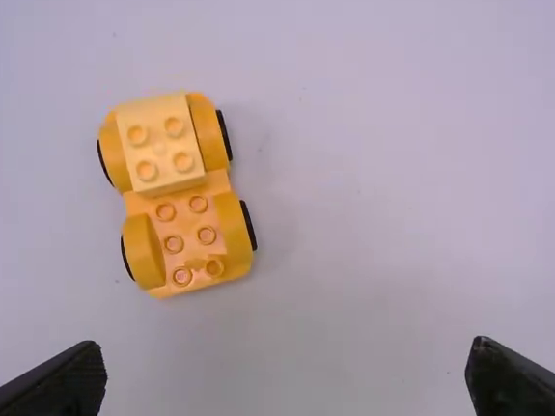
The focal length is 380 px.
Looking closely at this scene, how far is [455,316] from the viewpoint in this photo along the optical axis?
0.21 metres

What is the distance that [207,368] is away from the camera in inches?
7.67

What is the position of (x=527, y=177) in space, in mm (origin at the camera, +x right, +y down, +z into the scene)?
(151, -19, 225)

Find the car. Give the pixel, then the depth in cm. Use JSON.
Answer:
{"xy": [177, 192], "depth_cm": 18.3}

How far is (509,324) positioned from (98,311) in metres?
0.23

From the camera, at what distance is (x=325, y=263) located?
208 millimetres

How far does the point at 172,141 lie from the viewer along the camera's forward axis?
16.7 centimetres

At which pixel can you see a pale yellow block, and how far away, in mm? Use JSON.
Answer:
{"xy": [162, 145], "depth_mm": 167}

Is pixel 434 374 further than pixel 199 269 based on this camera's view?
Yes

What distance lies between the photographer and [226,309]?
0.655ft

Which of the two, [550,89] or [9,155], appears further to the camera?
[550,89]

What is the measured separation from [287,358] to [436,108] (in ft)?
0.55

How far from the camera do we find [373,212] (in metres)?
0.21

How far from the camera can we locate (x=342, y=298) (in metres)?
0.21

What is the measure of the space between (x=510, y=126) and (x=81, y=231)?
0.832 ft

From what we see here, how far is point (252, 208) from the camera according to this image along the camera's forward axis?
0.683 feet

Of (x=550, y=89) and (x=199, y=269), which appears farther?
(x=550, y=89)

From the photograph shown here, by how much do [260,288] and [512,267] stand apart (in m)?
0.15

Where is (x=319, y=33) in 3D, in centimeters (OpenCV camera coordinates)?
(2.5, -10.3, 22.5)
